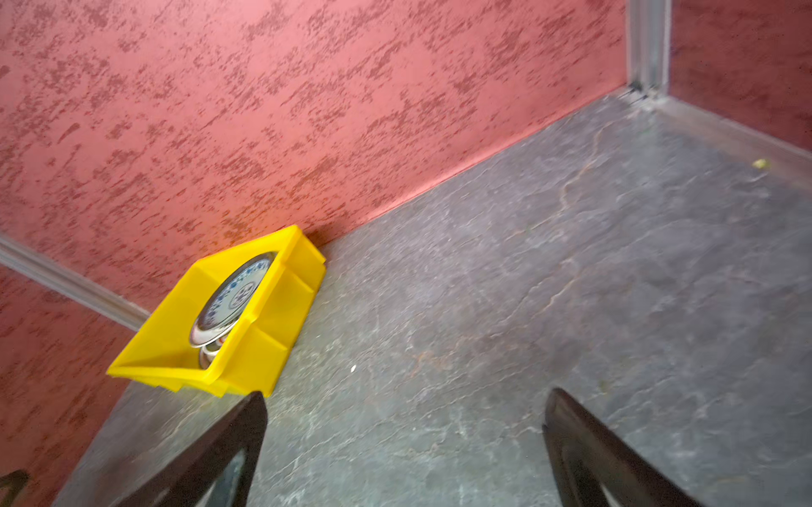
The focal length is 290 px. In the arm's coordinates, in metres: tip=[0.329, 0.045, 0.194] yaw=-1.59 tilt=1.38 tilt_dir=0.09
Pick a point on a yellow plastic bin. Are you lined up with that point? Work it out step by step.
Yellow plastic bin: at (167, 372)
Where the gripper would land if it went straight down: below the picture
Offset right in the picture: about -0.403 m
Offset up in the picture: about 0.159 m
Picture right, in the arm's axes = (cos(yaw), sin(yaw)) = (cos(-1.59), sin(-1.59)) = (-0.019, -1.000)
Picture up, in the arm's axes = (-sin(yaw), cos(yaw)) = (1.000, -0.019)
Move = offset right * picture right + offset up * picture up = -0.403 * (-0.019, -1.000) + 0.159 * (1.000, -0.019) = (0.167, 0.400) m
Target = tip + move = (0.329, 0.045) + (0.167, 0.400) = (0.496, 0.445) m
Length of the move = sqrt(0.167^2 + 0.400^2) = 0.433 m
Lined up (within 0.02 m)? 0.433 >= 0.02, so no
